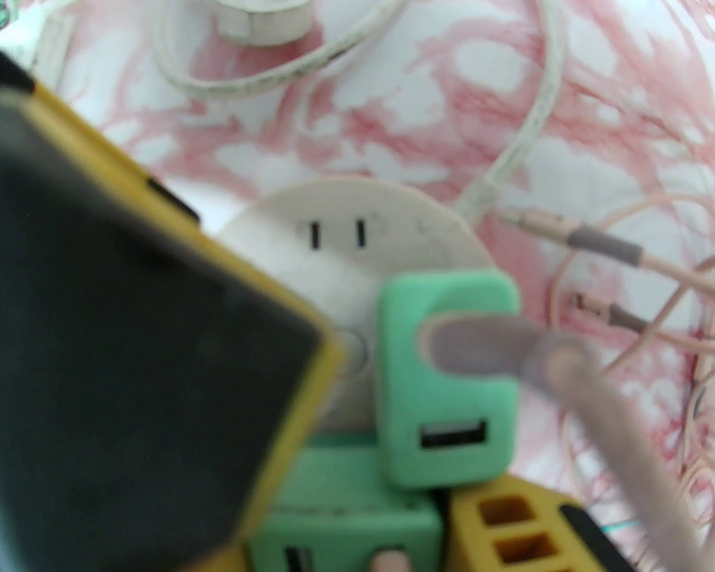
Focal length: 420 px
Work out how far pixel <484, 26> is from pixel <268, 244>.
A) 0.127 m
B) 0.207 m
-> A
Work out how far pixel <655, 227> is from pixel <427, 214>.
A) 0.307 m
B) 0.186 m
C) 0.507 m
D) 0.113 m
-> D
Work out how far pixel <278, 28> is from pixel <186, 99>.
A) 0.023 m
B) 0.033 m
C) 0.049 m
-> C
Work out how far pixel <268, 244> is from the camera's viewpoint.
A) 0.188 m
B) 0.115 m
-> B
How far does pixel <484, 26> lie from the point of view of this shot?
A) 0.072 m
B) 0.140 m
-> B
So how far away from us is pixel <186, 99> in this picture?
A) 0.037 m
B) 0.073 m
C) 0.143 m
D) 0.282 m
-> C
